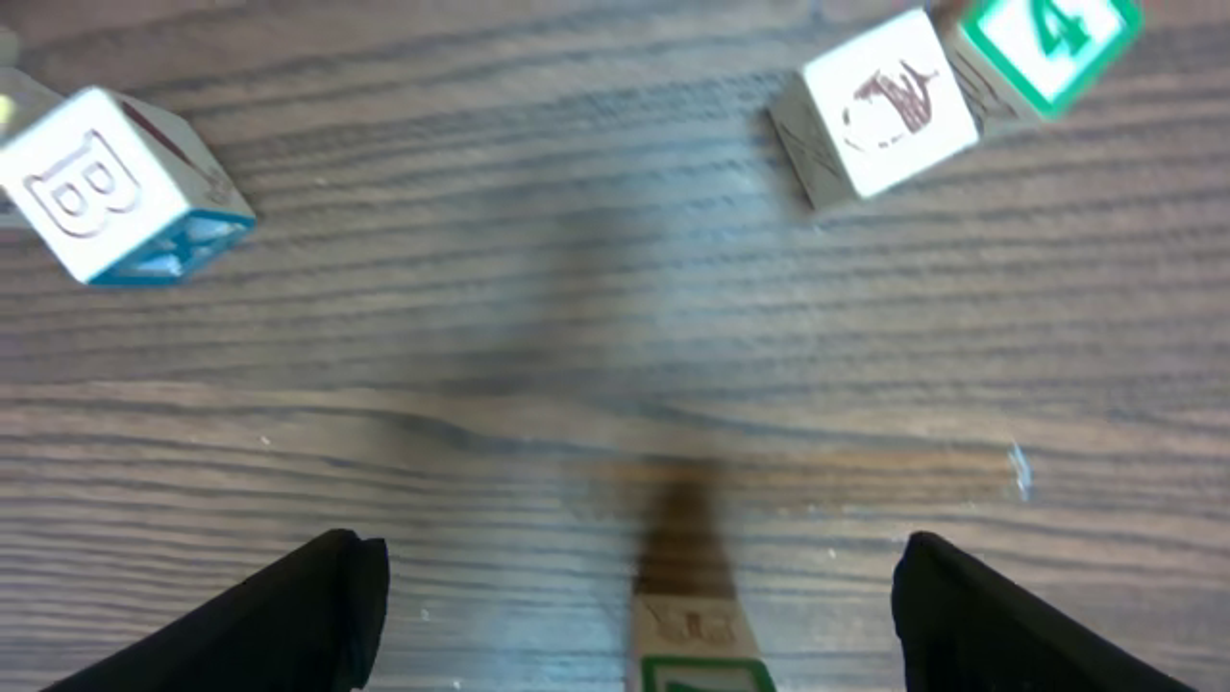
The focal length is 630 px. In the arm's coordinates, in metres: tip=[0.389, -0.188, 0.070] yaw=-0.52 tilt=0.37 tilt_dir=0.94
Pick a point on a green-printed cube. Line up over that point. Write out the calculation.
Green-printed cube: pixel (1031, 49)
Spot straight below the gripper: (602, 447)
Offset right in the image ≈ 0.089 m
Offset up in the image ≈ 0.094 m
Image right, in the arm's axes = (cos(yaw), sin(yaw)) = (cos(-0.52), sin(-0.52)) = (0.868, -0.497)
Image up, in the arm's axes = (-sin(yaw), cos(yaw)) = (0.497, 0.868)
Move = offset right · image right + offset up · image up = 0.089 · (0.868, -0.497) + 0.094 · (0.497, 0.868) = (0.124, 0.037) m
Target = tip + move = (0.389, -0.188) + (0.124, 0.037) = (0.513, -0.151) m
Length of the move = √(0.124² + 0.037²) = 0.129 m
Already lined up (within 0.02 m)? 0.129 ≥ 0.02, so no
